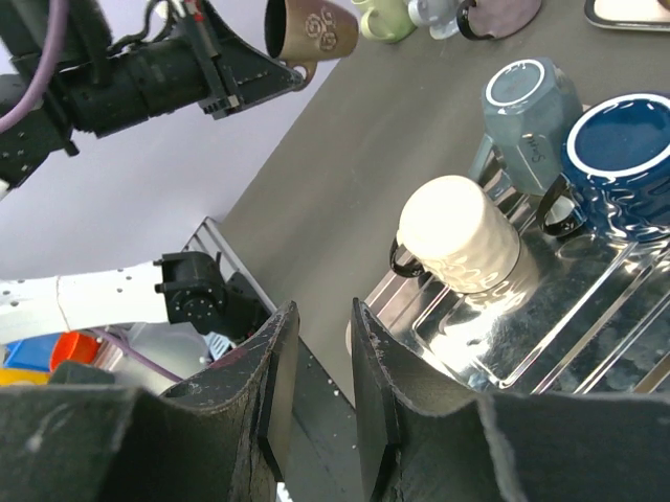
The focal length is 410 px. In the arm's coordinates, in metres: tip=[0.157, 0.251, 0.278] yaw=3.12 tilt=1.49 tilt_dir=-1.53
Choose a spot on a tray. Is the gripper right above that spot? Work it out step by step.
Tray: at (576, 323)
Where the gripper would land: (530, 428)
Gap right in the image ≈ 0.057 m
Gap up in the image ≈ 0.073 m
Image right, in the arm's axes = (cos(yaw), sin(yaw)) = (cos(3.12), sin(3.12)) = (-1.000, 0.022)
Image up, in the arm's axes = (-sin(yaw), cos(yaw)) = (-0.022, -1.000)
Move = gap right · image right + gap up · image up = 0.057 · (-1.000, 0.022) + 0.073 · (-0.022, -1.000) = (-0.059, -0.072) m
Goal = tip + move = (0.157, 0.251) + (-0.059, -0.072) = (0.098, 0.179) m
Length of the move = √((-0.059)² + (-0.072)²) = 0.093 m
Lined up (within 0.02 m)? 0.093 ≥ 0.02, so no
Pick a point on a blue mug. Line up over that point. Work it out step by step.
Blue mug: at (615, 178)
Where the gripper would land: (530, 428)
Gap right in the image ≈ 0.118 m
Gap up in the image ≈ 0.133 m
Image right, in the arm's axes = (cos(yaw), sin(yaw)) = (cos(3.12), sin(3.12)) = (-1.000, 0.022)
Image up, in the arm's axes = (-sin(yaw), cos(yaw)) = (-0.022, -1.000)
Move = gap right · image right + gap up · image up = 0.118 · (-1.000, 0.022) + 0.133 · (-0.022, -1.000) = (-0.121, -0.130) m
Goal = tip + move = (0.157, 0.251) + (-0.121, -0.130) = (0.036, 0.121) m
Length of the move = √((-0.121)² + (-0.130)²) = 0.178 m
Already lined up (within 0.02 m)? 0.178 ≥ 0.02, so no
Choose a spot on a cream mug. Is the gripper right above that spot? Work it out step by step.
Cream mug: at (459, 237)
Where the gripper would land: (530, 428)
Gap right in the image ≈ 0.003 m
Gap up in the image ≈ 0.135 m
Image right, in the arm's axes = (cos(yaw), sin(yaw)) = (cos(3.12), sin(3.12)) = (-1.000, 0.022)
Image up, in the arm's axes = (-sin(yaw), cos(yaw)) = (-0.022, -1.000)
Move = gap right · image right + gap up · image up = 0.003 · (-1.000, 0.022) + 0.135 · (-0.022, -1.000) = (-0.006, -0.135) m
Goal = tip + move = (0.157, 0.251) + (-0.006, -0.135) = (0.151, 0.116) m
Length of the move = √((-0.006)² + (-0.135)²) = 0.135 m
Lined up (within 0.02 m)? 0.135 ≥ 0.02, so no
